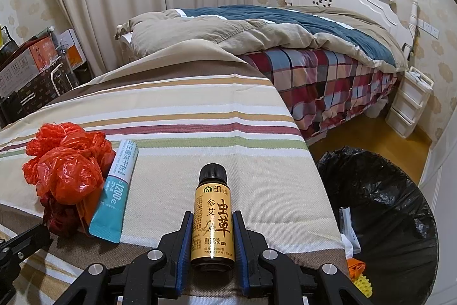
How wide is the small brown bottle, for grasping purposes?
2.2 centimeters.
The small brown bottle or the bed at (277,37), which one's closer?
The small brown bottle.
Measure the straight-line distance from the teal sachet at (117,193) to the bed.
46.8 centimeters.
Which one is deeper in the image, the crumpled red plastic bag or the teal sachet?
The teal sachet.
